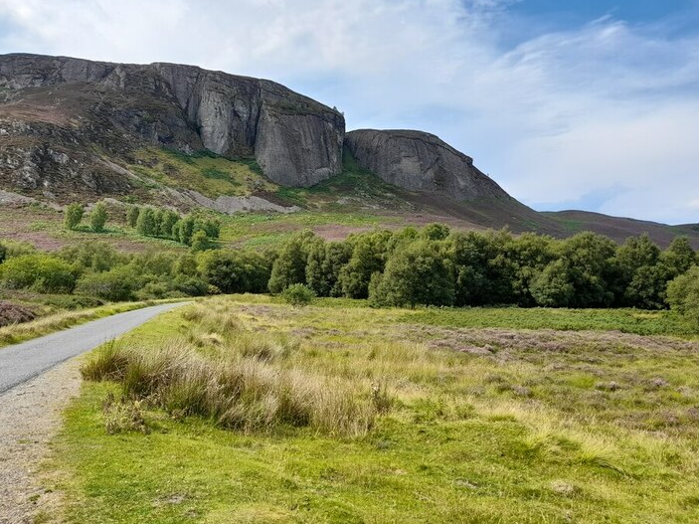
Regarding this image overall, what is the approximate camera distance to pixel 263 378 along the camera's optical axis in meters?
11.1

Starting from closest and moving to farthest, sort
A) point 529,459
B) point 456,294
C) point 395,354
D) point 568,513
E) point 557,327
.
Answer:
point 568,513, point 529,459, point 395,354, point 557,327, point 456,294

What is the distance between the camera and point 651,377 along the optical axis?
847 inches

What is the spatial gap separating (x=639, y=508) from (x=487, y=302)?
205ft

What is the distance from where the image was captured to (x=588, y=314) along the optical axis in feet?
166

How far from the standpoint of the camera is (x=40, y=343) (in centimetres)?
1781

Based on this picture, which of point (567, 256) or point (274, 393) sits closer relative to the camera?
point (274, 393)

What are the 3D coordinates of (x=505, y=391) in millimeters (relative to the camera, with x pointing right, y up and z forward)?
(5793, -4816, 16880)

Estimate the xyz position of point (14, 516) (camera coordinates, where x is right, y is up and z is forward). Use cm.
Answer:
(-342, -260, 448)

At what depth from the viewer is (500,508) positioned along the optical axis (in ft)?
21.1

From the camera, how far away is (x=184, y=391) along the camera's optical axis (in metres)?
9.70

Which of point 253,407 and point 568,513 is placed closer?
point 568,513

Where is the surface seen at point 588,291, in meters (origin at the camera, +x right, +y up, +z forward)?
(34.02, -4.28, 64.98)

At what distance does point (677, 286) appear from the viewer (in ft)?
172

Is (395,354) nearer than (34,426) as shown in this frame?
No

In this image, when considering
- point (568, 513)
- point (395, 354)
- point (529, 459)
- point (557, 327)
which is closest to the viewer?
point (568, 513)

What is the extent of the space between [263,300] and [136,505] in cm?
5899

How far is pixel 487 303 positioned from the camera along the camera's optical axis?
67123 millimetres

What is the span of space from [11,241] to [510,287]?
7639 centimetres

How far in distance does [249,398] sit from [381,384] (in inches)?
197

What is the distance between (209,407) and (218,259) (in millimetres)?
70393

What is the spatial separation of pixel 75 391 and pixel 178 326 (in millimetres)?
14026

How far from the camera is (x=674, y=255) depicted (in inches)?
2632
